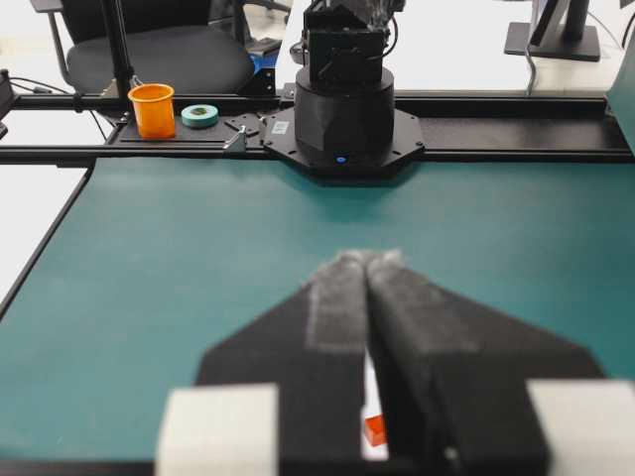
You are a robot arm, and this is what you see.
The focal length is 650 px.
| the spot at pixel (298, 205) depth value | 0.71 meters. |
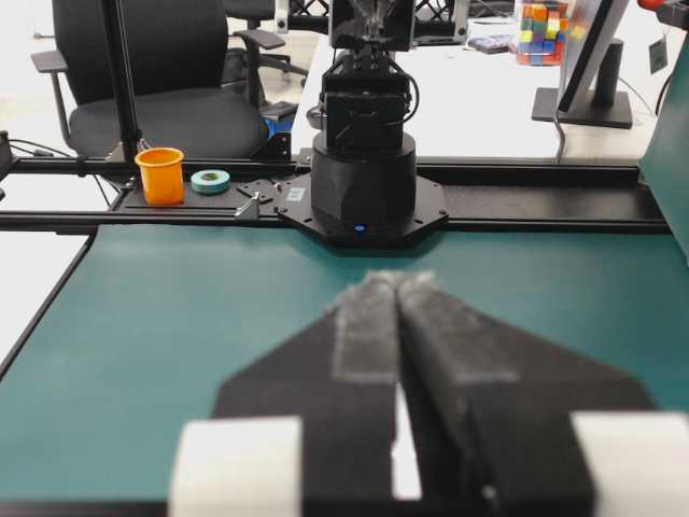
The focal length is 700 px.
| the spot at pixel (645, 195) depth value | 0.92 meters. |
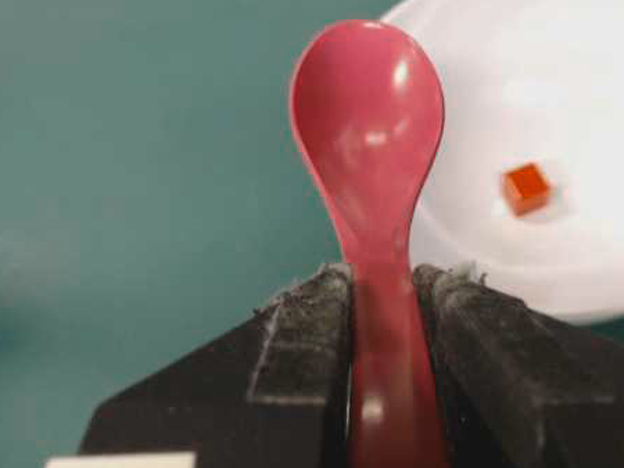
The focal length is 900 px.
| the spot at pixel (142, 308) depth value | 0.38 meters. |
